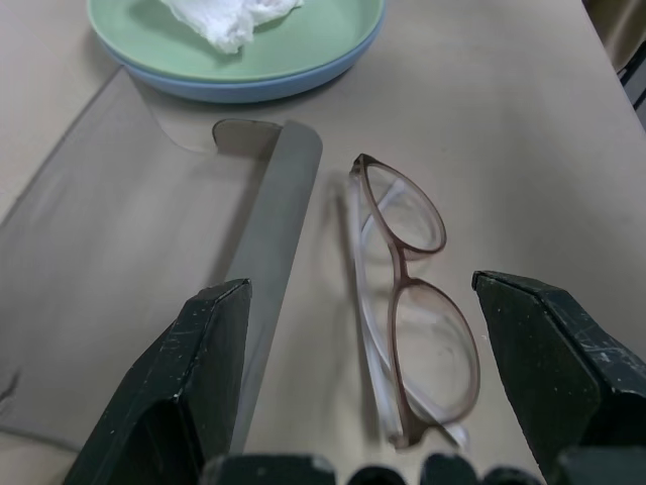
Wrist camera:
The point at (213, 306) sits 7.6 cm from the camera.
Of the light blue plate at (223, 94) and the point at (292, 373), the more distant from the viewpoint is the light blue plate at (223, 94).
The point at (461, 30) has a depth from the camera of 28.4 cm.
Between the point at (213, 306) and the light blue plate at (223, 94), the distance is 16.1 cm.
Checking the point at (437, 384) against the point at (154, 38), the farther from the camera turns out to be the point at (154, 38).
The distance between the lens and the point at (222, 170) is 20.3 cm.
The real-world distance between the point at (154, 38) and the point at (461, 30) is approximately 21.0 cm.
